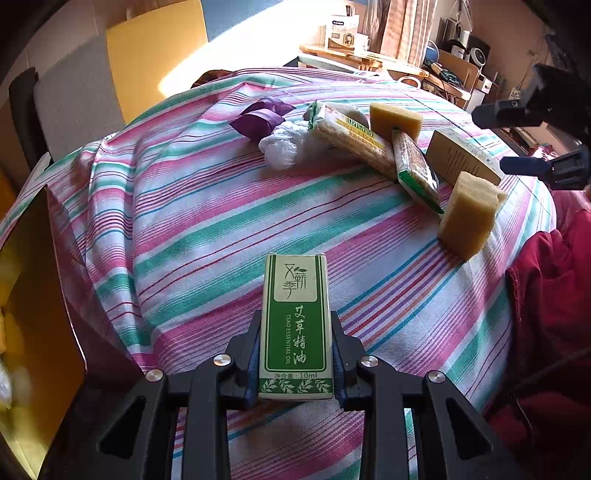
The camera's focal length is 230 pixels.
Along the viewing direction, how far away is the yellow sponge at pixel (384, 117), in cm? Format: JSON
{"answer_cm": 20.2}
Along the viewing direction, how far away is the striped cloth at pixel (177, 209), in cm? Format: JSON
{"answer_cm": 16.8}
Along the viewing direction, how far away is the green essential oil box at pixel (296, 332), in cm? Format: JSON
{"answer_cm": 9.3}
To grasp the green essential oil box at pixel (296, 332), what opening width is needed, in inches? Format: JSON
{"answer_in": 1.2}
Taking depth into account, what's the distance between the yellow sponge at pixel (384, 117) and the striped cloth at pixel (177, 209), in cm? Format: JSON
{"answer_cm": 23.2}
